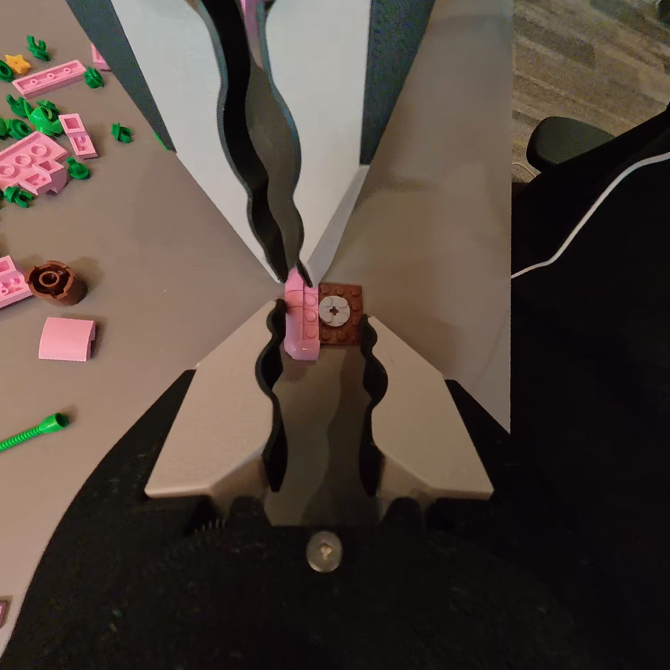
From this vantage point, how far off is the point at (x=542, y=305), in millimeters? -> 188 millimetres
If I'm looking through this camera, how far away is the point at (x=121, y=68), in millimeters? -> 86 millimetres
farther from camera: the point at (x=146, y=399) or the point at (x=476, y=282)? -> The point at (x=476, y=282)
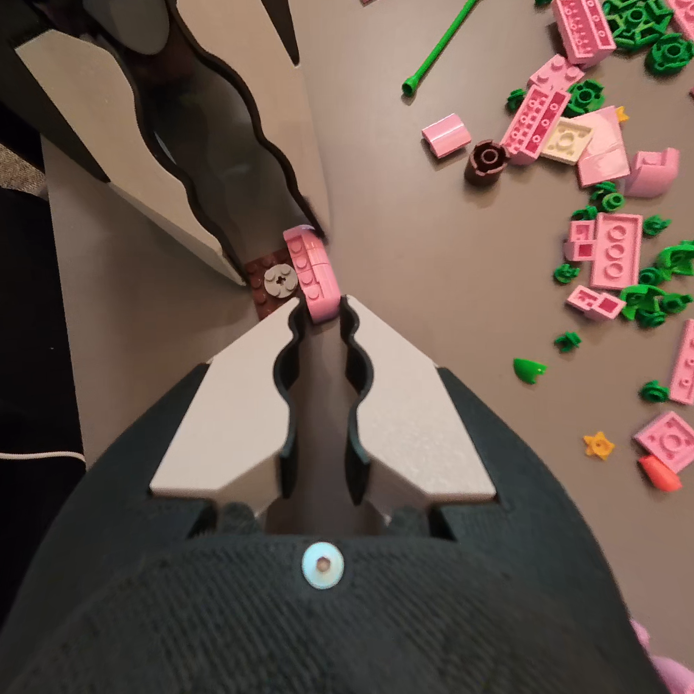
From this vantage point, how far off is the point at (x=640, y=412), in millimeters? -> 142 millimetres
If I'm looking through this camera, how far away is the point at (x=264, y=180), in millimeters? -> 168 millimetres
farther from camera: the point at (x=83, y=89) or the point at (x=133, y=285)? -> The point at (x=133, y=285)
